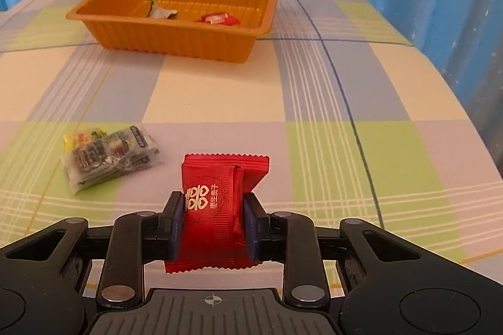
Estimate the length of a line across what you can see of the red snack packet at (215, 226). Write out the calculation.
Physical size: about 5.2 cm
Opposite edges: (211, 267), (223, 154)
Size in the image = sqrt((223 - 211)^2 + (267 - 154)^2) = 114 px
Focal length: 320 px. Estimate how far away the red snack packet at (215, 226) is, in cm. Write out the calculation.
Depth = focal length * physical size / size in the image = 320 * 5.2 / 114 = 14.6 cm
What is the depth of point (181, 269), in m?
0.132
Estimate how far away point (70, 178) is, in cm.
25.2
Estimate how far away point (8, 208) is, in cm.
24.6
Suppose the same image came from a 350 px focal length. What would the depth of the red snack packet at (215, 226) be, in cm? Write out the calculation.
Depth = focal length * physical size / size in the image = 350 * 5.2 / 114 = 16.0 cm
